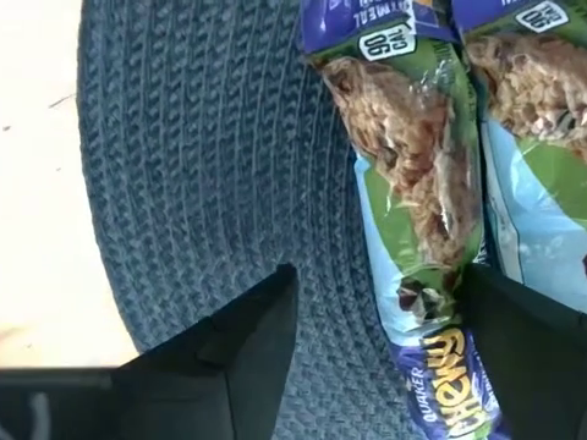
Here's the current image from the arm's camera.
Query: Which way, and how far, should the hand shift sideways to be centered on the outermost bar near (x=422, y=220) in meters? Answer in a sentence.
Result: The TCP must translate sideways to align with the outermost bar near (x=422, y=220), by 0.005 metres right.
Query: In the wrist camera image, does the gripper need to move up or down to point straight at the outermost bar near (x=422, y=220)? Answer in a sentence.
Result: To face the outermost bar near (x=422, y=220) head-on, the arm should shift in its camera frame up.
